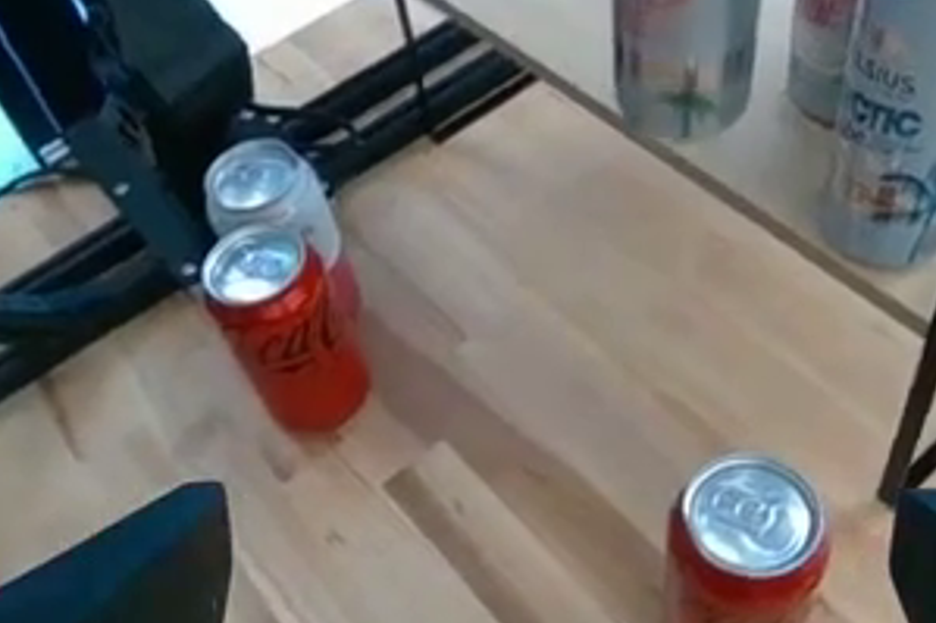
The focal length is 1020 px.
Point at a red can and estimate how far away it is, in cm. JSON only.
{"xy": [267, 286], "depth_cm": 51.4}
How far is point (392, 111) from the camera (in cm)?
75.0
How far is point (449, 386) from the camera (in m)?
0.610
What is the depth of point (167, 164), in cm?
62.9
